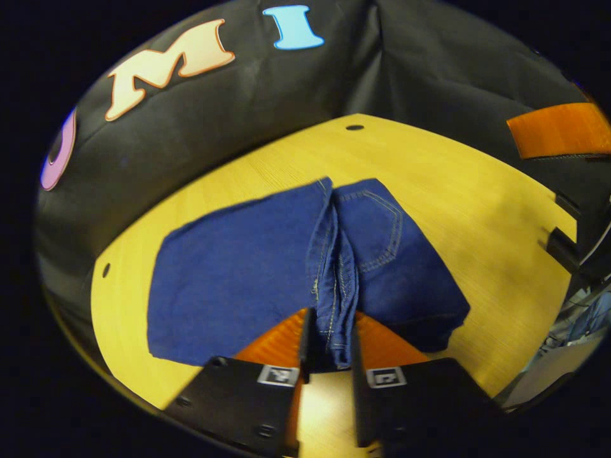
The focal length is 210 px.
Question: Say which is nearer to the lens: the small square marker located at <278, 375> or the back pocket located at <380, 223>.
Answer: The small square marker.

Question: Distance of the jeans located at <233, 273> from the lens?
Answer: Approx. 20.3 centimetres.

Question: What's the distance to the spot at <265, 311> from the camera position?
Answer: Approx. 16.5 centimetres.

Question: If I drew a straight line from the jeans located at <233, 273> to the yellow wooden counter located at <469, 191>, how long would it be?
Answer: Approx. 34.7 centimetres.

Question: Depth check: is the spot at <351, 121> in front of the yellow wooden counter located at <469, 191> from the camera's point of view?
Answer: No.

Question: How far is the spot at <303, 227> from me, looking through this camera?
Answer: Approx. 22.6 centimetres.

